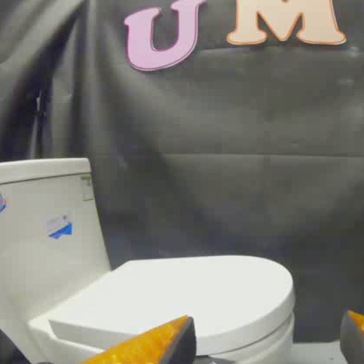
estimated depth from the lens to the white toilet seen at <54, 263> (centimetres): 53
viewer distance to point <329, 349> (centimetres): 65
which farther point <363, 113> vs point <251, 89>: point <251, 89>
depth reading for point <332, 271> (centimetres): 69
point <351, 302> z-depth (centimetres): 68
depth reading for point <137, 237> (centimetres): 93
